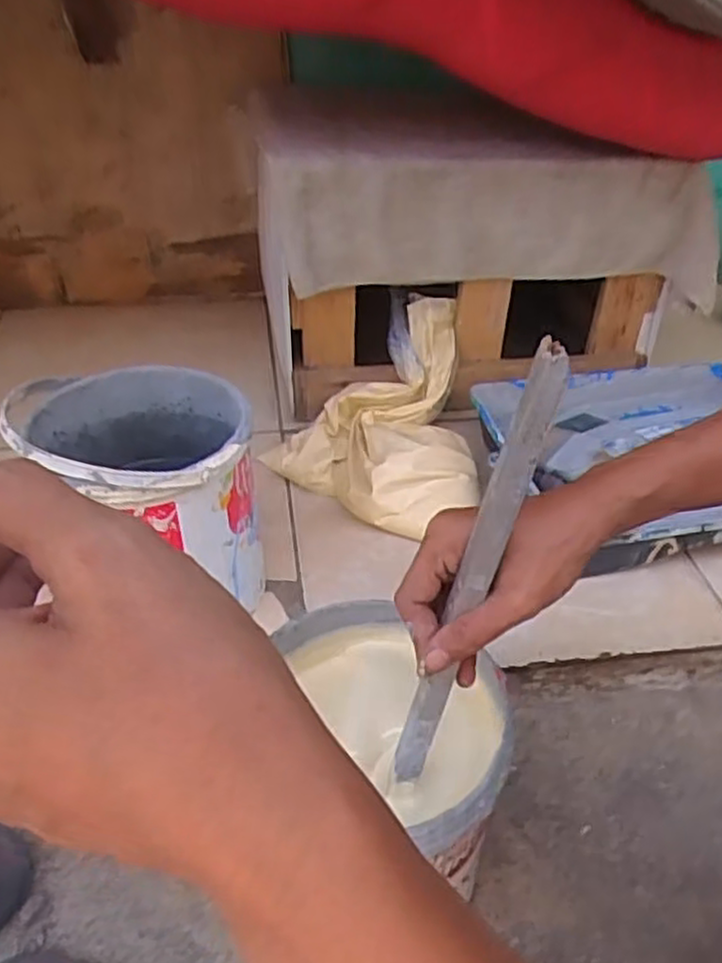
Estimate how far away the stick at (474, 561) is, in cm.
37.9
